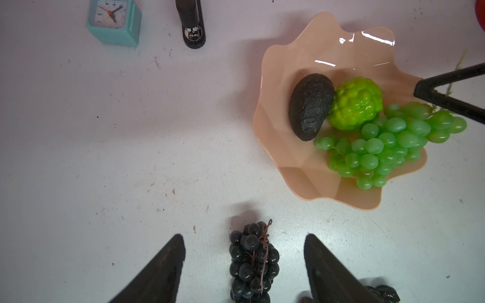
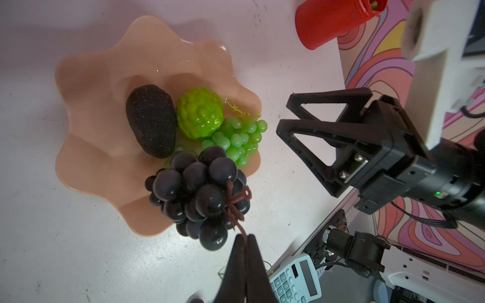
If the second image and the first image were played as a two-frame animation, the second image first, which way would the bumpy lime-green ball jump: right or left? right
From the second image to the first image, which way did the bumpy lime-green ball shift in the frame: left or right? right
